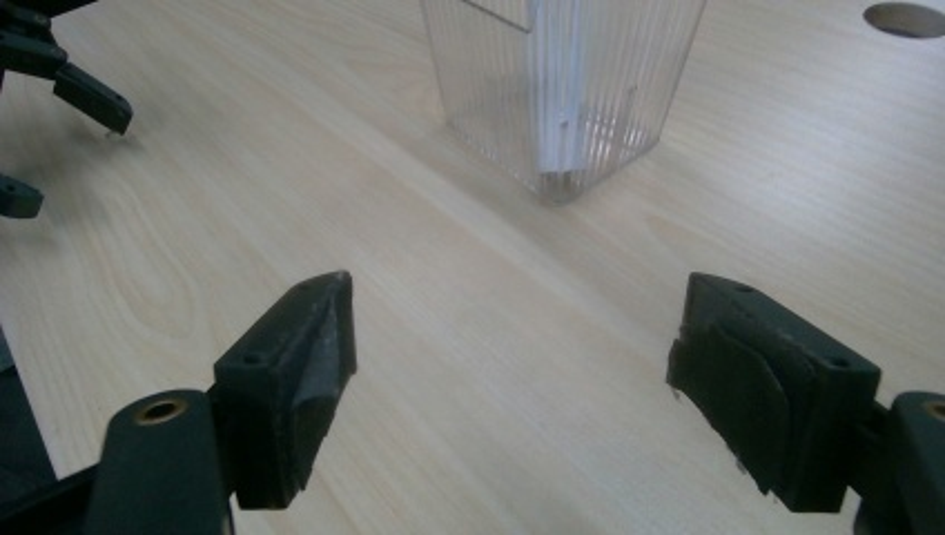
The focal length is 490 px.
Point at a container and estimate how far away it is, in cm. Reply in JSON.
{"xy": [560, 70], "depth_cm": 18.1}
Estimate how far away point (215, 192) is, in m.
0.272
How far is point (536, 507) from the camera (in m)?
0.163
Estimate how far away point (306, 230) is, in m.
0.248
